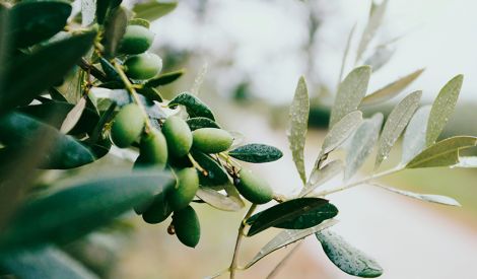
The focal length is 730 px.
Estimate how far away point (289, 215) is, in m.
0.35
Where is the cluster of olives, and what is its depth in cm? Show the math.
Location: (177, 150)
Opposite edges: (120, 45), (199, 237)
Apparent span = sqrt((199 - 120)^2 + (237 - 45)^2) = 208 px
Actual span ≈ 9.6 cm
Depth = focal length * actual span / apparent span = 730 * 9.6 / 208 = 33.7 cm
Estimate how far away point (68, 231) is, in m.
0.23
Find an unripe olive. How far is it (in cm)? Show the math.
Location: (127, 126)
Opposite edges: (118, 146), (136, 105)
Apparent span = sqrt((136 - 118)^2 + (146 - 105)^2) = 45 px
Actual span ≈ 1.9 cm
Depth = focal length * actual span / apparent span = 730 * 1.9 / 45 = 30.8 cm
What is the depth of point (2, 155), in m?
0.29
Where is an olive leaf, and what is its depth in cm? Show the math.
Location: (299, 126)
Opposite edges: (301, 76), (303, 184)
Apparent span = sqrt((303 - 301)^2 + (184 - 76)^2) = 108 px
Actual span ≈ 5.8 cm
Depth = focal length * actual span / apparent span = 730 * 5.8 / 108 = 39.2 cm
